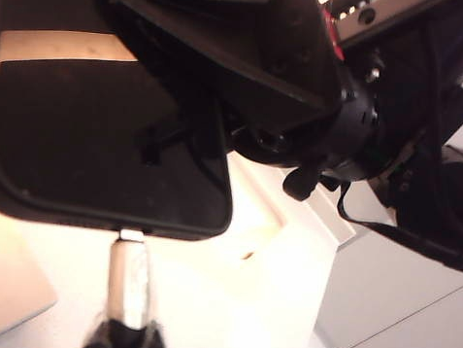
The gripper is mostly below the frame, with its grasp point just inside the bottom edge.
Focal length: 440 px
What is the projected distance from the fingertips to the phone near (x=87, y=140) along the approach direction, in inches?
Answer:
1.1 in
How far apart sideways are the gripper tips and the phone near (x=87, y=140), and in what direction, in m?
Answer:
left by 0.011 m
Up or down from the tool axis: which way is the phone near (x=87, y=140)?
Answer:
up
